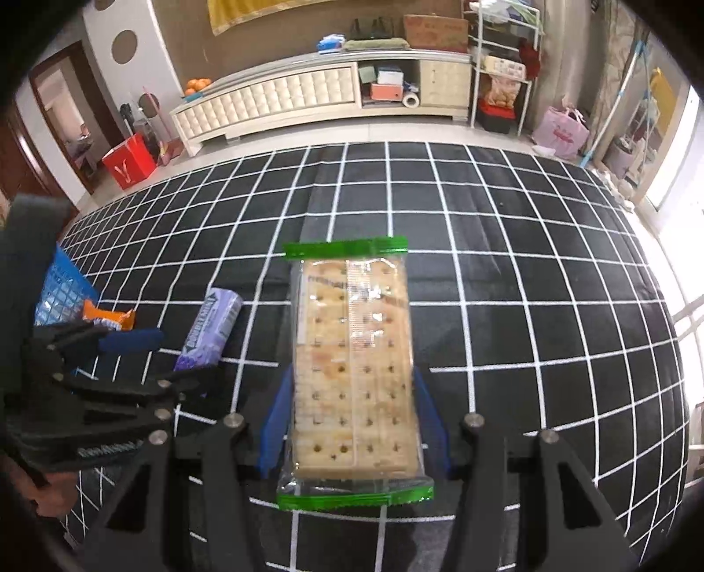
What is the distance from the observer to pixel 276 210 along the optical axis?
0.263m

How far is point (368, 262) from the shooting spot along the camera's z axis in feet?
0.461

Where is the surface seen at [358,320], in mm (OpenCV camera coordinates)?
(2, 10, 125)

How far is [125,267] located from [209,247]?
0.516 ft

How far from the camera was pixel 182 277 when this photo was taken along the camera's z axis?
0.769ft

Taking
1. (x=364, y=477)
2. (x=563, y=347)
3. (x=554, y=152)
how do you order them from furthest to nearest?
(x=554, y=152) > (x=563, y=347) > (x=364, y=477)

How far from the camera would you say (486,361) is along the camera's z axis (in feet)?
0.537

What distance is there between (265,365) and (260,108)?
153.5 cm

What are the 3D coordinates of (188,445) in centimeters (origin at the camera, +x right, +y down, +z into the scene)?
(-5.2, 4.7, 6.4)

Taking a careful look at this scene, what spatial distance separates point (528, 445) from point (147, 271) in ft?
1.192

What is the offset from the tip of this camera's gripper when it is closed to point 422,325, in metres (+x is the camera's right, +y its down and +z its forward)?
(0.046, -0.018, 0.054)

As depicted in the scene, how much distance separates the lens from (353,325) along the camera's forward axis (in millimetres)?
124

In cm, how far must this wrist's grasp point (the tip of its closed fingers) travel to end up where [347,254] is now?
6.1

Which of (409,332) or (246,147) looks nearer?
(409,332)

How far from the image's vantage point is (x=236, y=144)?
131.0 centimetres

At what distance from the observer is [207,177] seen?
1.090ft

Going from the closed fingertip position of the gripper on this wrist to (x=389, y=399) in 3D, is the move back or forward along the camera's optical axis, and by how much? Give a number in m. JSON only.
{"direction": "back", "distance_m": 0.021}

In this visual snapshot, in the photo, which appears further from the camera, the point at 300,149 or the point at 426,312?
the point at 300,149

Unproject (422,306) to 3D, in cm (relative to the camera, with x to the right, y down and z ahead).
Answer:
(4.9, 0.5, 19.0)

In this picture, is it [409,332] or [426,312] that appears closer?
[409,332]

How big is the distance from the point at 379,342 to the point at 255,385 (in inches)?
4.11

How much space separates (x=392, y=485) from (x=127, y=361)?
0.862ft

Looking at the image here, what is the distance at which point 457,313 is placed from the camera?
0.184m

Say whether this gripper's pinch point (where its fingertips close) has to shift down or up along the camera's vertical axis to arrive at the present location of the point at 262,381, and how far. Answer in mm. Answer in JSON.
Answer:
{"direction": "down", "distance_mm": 21}

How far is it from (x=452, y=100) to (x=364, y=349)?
5.020 feet

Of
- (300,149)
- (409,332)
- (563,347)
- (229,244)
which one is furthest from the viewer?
(300,149)

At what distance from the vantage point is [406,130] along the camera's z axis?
1.149m
